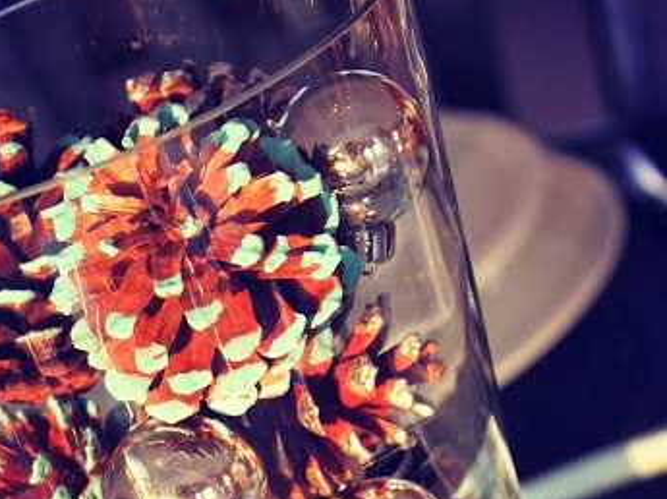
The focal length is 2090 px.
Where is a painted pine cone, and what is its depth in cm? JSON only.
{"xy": [200, 265], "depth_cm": 44.5}
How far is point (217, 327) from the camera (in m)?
0.45
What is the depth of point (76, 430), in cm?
48.4
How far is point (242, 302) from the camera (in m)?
0.45
